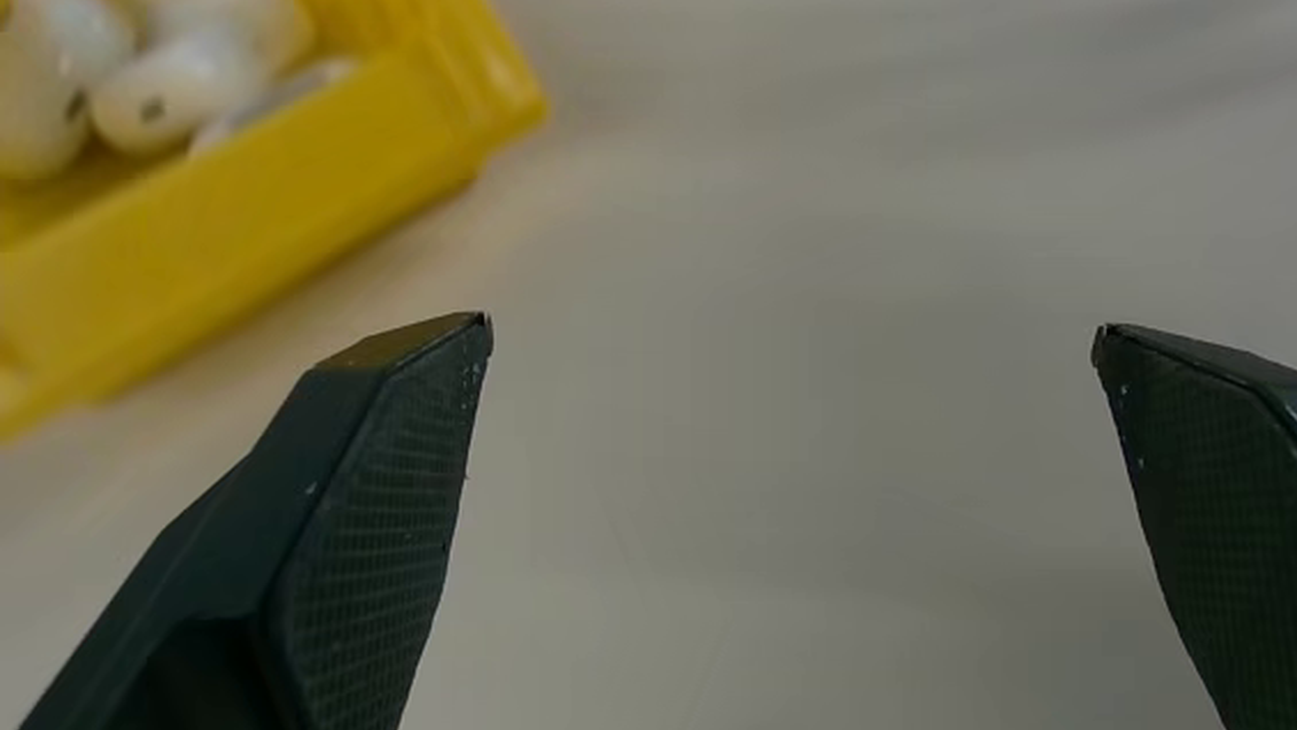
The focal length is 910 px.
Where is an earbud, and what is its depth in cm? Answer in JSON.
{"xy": [207, 72], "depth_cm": 22.4}
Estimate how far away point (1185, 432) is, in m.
0.084
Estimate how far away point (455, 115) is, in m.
0.183
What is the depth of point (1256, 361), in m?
0.081
